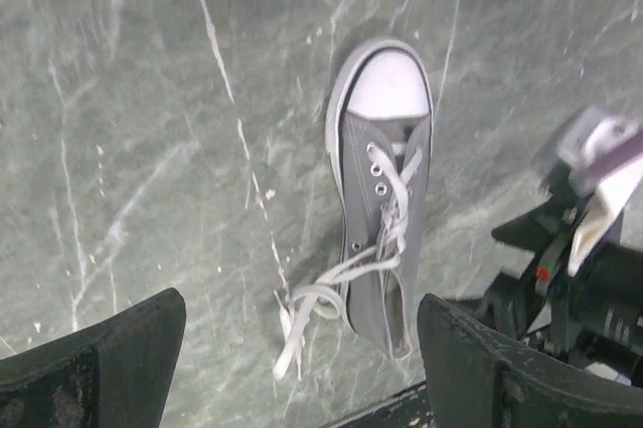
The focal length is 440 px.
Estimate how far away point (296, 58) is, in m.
0.329
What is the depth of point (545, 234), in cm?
33.7
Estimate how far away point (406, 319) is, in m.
0.363
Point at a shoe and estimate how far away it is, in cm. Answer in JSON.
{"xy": [379, 108], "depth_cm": 32.1}
